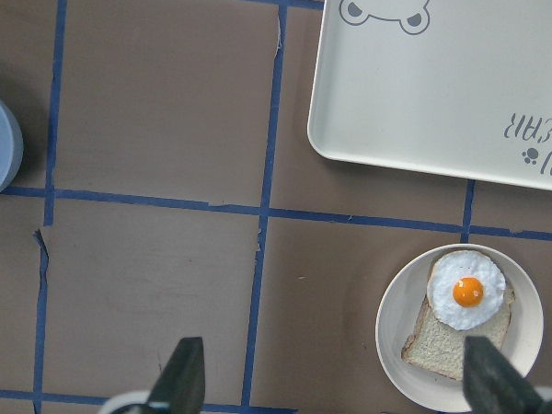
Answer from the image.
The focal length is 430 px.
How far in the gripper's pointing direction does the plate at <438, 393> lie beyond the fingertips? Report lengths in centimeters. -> roughly 32.7 centimeters
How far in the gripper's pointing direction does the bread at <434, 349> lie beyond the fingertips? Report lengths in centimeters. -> roughly 32.2 centimeters
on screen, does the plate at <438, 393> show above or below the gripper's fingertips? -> below
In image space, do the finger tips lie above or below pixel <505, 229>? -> below
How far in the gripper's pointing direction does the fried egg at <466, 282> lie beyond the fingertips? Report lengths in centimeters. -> roughly 31.5 centimeters
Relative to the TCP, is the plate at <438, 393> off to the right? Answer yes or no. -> yes
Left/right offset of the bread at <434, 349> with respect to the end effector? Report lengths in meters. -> right by 0.145 meters
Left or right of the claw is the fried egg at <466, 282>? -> right
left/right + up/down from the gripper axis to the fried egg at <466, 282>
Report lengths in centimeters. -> right by 17.6 centimeters, down by 7.7 centimeters
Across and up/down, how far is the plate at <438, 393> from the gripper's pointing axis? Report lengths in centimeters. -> right by 15.4 centimeters, down by 21.8 centimeters
